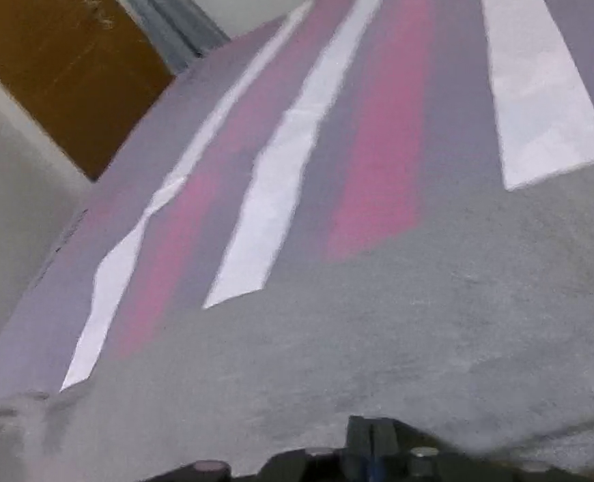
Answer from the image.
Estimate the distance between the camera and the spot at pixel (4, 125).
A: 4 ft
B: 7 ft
B
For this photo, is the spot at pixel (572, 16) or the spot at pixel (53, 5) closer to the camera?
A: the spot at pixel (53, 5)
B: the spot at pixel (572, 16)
B
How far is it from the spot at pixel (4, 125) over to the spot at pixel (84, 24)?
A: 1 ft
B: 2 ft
B
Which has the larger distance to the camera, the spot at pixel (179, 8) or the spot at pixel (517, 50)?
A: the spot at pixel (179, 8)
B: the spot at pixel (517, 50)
A
